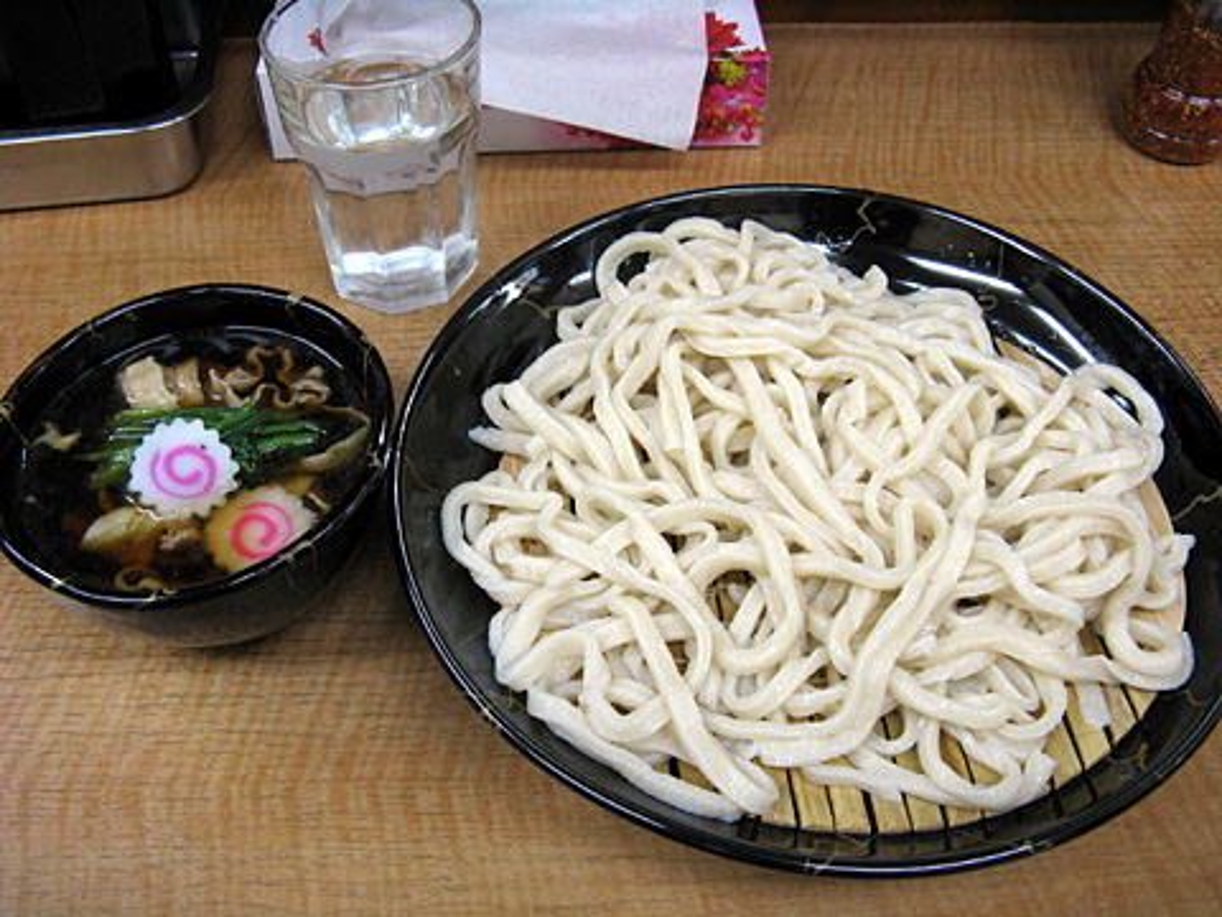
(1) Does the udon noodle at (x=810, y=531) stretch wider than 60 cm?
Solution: no
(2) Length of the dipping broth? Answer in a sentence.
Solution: Lengthwise, the dipping broth comes in at around 12.2 cm.
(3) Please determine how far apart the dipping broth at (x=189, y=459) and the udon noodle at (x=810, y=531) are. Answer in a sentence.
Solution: Between the dipping broth at (x=189, y=459) and the udon noodle at (x=810, y=531), the distance is 21.2 cm.
